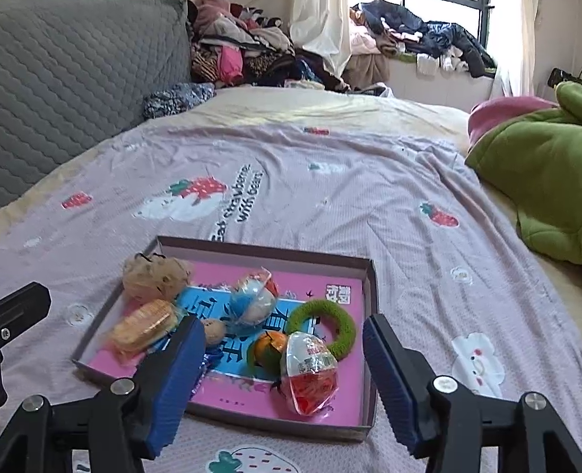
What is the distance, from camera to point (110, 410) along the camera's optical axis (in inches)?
2.45

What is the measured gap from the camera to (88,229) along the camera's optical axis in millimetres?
489

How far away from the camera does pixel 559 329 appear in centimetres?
31.2

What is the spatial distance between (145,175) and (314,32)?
75.75 inches

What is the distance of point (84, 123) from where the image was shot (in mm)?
870

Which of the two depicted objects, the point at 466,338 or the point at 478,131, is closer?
the point at 466,338

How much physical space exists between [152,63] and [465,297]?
1440mm

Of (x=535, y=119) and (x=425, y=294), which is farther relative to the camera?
(x=535, y=119)

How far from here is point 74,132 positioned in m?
0.832

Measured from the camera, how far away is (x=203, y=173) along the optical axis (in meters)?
0.653

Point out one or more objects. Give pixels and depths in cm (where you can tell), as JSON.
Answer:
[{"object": "red egg toy", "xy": [309, 370], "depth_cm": 25.2}, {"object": "shallow pink-lined box", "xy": [370, 285], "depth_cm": 38.3}, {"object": "tangerine", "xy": [268, 349], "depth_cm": 29.1}, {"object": "green ring", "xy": [325, 325]}]

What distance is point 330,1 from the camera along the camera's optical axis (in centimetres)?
189.5

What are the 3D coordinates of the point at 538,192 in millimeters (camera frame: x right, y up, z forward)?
(489, 86, 504)

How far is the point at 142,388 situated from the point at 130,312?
32.6 cm

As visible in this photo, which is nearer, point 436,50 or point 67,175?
point 67,175

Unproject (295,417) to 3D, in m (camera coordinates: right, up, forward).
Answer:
(0.005, -0.162, 0.261)

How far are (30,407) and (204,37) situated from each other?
1992 mm

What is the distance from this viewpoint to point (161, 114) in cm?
115.9
